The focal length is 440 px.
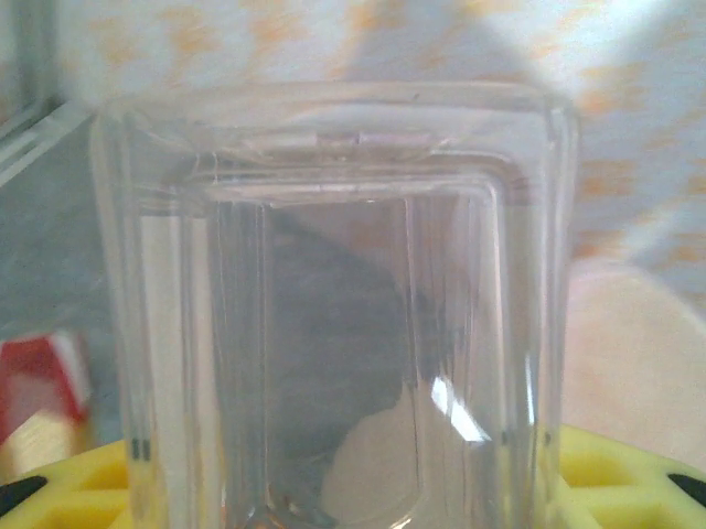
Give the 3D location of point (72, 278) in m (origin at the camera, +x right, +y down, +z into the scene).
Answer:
(-0.266, 0.012, 0.416)

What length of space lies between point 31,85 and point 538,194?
58.5 centimetres

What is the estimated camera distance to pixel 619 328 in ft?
1.19

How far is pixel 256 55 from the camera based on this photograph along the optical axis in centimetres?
43.4

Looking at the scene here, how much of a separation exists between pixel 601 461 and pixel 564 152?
43.6 cm

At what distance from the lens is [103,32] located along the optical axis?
0.46m

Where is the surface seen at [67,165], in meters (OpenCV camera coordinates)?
(-0.307, -0.110, 0.472)

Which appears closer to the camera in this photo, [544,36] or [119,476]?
[119,476]

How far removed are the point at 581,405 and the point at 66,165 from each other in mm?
592

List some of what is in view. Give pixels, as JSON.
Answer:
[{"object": "clear bottle", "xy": [331, 309]}]

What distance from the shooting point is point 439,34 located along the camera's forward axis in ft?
1.24

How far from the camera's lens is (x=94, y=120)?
517 mm

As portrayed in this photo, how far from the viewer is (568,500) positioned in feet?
0.18

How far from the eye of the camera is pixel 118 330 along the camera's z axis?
0.41 meters

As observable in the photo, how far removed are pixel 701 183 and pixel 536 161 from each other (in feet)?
0.51

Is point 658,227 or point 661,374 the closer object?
point 661,374

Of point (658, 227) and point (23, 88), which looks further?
point (23, 88)

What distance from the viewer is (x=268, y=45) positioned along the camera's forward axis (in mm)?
423
